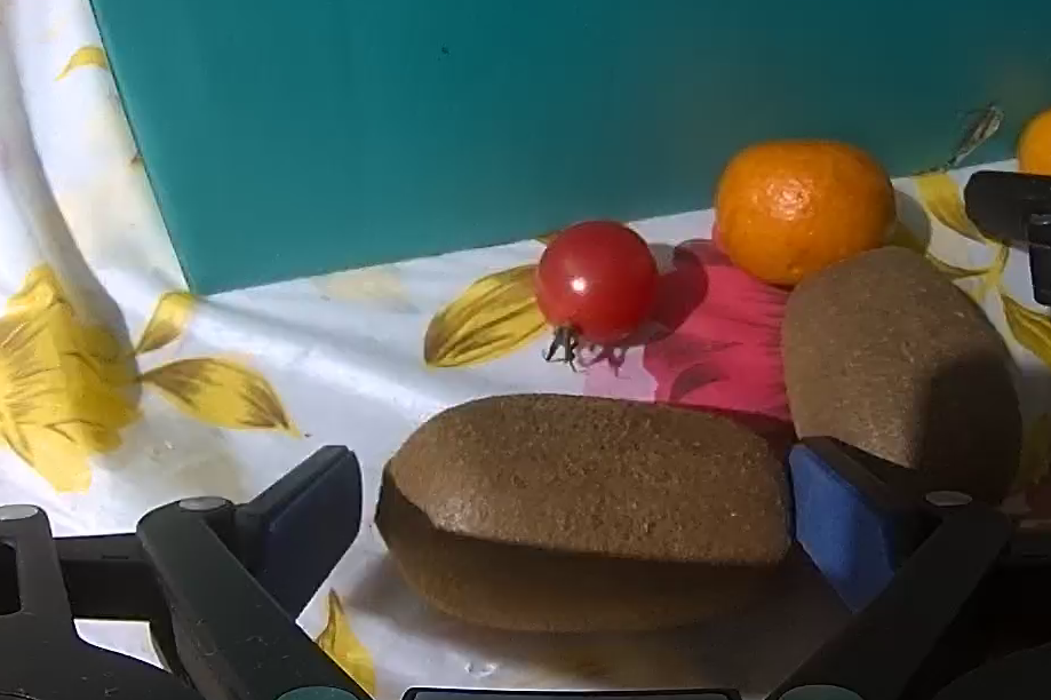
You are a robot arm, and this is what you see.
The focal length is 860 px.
**Which half, top or bottom, does the small orange fruit at x=796, y=207 occupy after the frame is given a three-quarter turn anticlockwise?**
bottom

**Which direction, right or left, would the cherry tomato at x=594, y=285 need to go to end up on the other side of the small orange fruit at x=796, y=207 as seen by the camera?**
right

